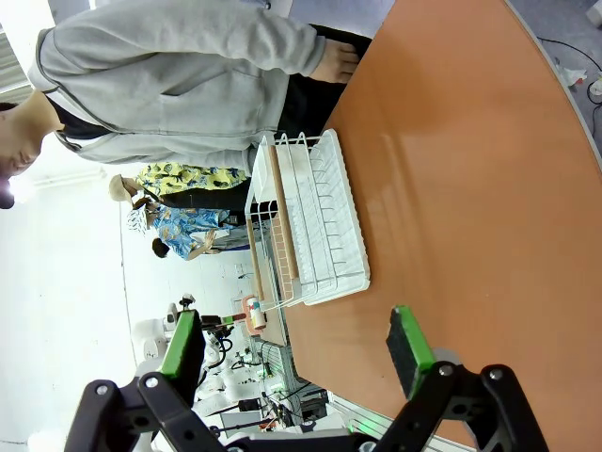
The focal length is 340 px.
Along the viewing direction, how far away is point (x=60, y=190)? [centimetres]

around 356.7 centimetres

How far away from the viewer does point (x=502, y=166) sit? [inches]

around 11.6 inches

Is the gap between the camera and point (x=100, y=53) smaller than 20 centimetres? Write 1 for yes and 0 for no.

0

